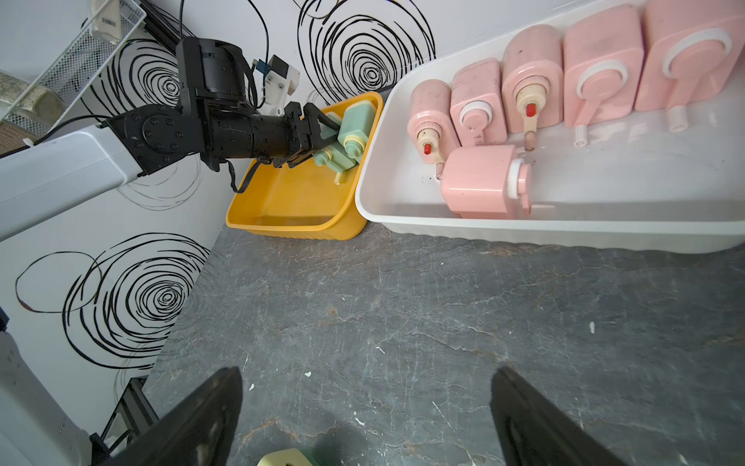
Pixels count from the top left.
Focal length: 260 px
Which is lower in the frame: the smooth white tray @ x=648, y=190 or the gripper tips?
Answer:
the gripper tips
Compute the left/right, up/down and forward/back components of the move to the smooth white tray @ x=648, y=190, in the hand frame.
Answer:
26cm right, 1cm up and 17cm forward
